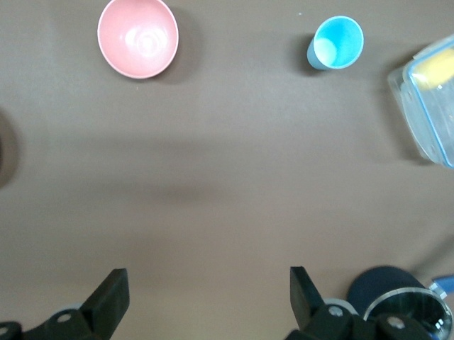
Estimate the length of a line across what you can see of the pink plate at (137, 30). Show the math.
Real span ≈ 13.3 cm
Edges: (98, 39), (178, 39)
Span in the image = 178 - 98 = 80 px
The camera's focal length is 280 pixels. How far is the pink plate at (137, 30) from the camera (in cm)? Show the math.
Distance = focal length · real span / span in the image = 280 · 13.3 / 80 = 46.5 cm
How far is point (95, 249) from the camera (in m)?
0.585
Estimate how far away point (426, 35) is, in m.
0.486
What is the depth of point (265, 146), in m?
0.533
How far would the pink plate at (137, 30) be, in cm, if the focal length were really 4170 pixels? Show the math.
Distance = focal length · real span / span in the image = 4170 · 13.3 / 80 = 693.3 cm
